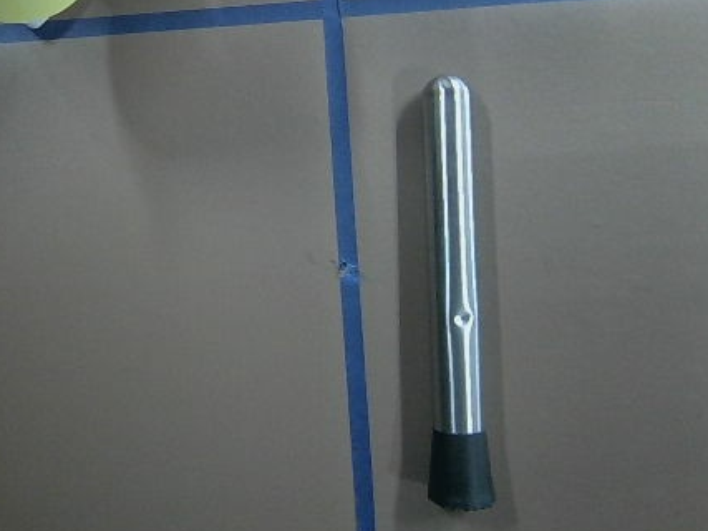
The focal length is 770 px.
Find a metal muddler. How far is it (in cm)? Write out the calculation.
Location: (461, 473)
Edge pixels: (460, 80), (460, 508)
Apparent span = 508 - 80 = 428 px
True span: about 20.4 cm
Distance = focal length * true span / apparent span = 770 * 20.4 / 428 = 36.7 cm
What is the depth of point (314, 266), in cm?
39.3
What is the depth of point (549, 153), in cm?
38.9
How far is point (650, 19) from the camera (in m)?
0.387
